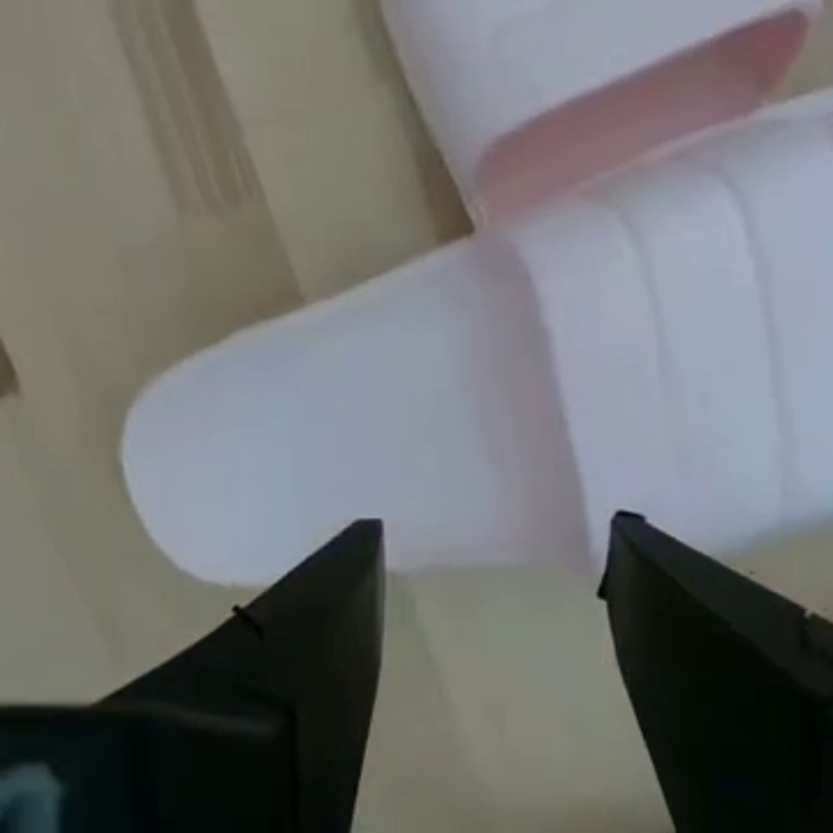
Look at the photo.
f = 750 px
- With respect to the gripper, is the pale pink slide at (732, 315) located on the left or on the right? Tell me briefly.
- From what I can see, right.
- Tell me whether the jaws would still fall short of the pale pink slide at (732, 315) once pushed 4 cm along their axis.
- Yes
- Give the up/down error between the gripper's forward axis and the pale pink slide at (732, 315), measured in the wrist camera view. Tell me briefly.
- Estimate: 2.0 cm up.
